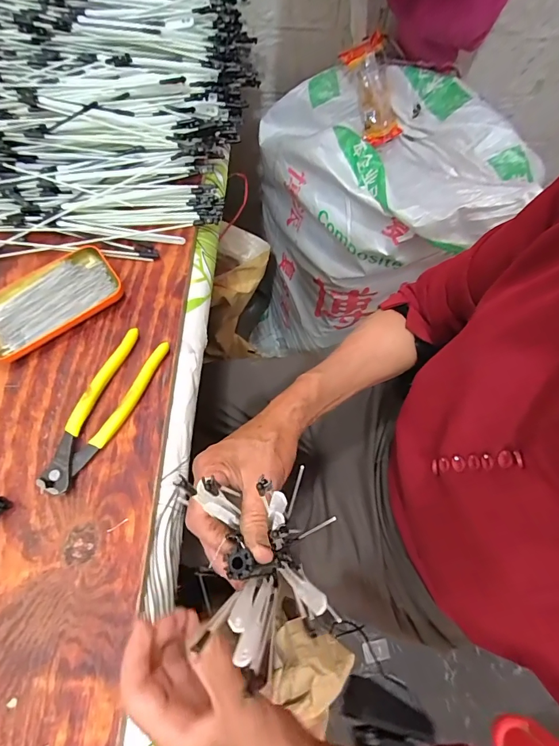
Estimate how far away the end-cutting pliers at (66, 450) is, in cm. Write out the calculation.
Edge pixels: (163, 341), (60, 495)
Physical size across the view ≈ 17.5 cm
Size in the image = √((163 - 60)² + (495 - 341)²) = 185 px
Focal length ≈ 390 px
Depth = focal length × physical size / size in the image = 390 × 17.5 / 185 = 36.9 cm
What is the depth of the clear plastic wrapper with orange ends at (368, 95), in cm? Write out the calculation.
Edge pixels: (360, 42), (389, 141)
Physical size across the view ≈ 15.8 cm
Size in the image = √((389 - 360)² + (141 - 42)²) = 103 px
Depth = focal length × physical size / size in the image = 390 × 15.8 / 103 = 59.8 cm
